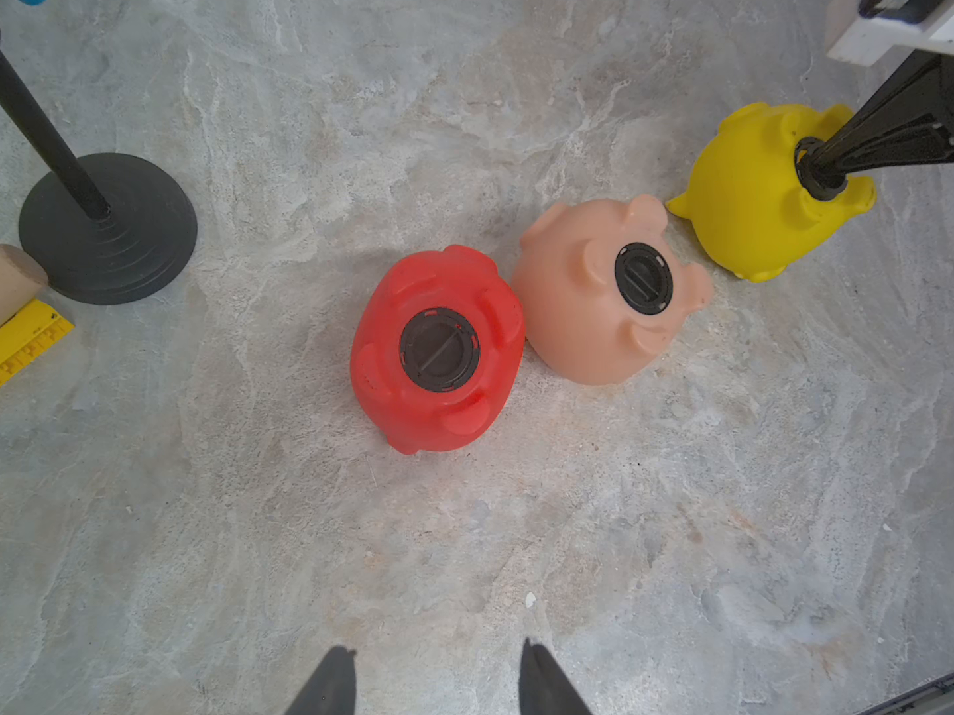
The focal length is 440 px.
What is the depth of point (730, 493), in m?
0.338
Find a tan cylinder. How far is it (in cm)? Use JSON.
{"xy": [6, 278], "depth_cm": 26.3}
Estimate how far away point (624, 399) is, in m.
0.346
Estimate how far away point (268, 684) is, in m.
0.264
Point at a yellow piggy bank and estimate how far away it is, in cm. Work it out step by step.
Pixel: (758, 217)
Opposite edges: (728, 116), (819, 244)
Span in the image = sqrt((819 - 728)^2 + (244 - 116)^2) = 157 px
Real span: about 12.0 cm
Distance = focal length * real span / span in the image = 440 * 12.0 / 157 = 33.6 cm
